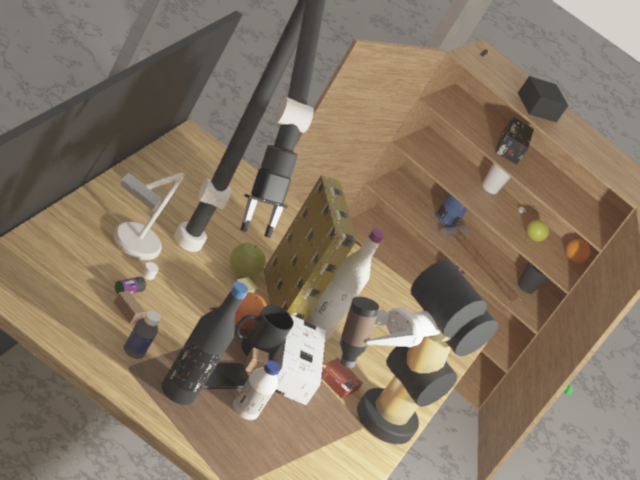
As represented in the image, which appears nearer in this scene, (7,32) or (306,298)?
(306,298)

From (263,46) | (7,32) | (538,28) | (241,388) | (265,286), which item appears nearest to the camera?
(241,388)

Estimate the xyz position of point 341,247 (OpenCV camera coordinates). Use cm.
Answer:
(4.6, 1.6, 319.3)

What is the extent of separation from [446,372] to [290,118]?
25.65 inches

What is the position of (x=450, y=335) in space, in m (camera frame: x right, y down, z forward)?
(0.261, 0.191, 2.984)

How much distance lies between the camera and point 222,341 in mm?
2907

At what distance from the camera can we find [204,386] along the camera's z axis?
120.72 inches

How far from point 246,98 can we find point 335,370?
2154mm

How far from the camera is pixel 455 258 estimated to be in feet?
14.566

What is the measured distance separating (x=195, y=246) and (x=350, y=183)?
1174 mm

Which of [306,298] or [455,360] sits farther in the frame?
[455,360]

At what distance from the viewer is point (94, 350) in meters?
3.005

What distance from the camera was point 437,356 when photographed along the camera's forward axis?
307.8cm

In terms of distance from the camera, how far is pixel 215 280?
336.3 centimetres

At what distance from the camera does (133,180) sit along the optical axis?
3087 mm

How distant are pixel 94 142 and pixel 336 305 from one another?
0.644 metres

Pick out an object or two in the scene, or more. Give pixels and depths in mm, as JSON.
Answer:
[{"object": "block", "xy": [256, 359], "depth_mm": 3161}]

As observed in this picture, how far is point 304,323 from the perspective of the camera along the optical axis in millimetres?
3283
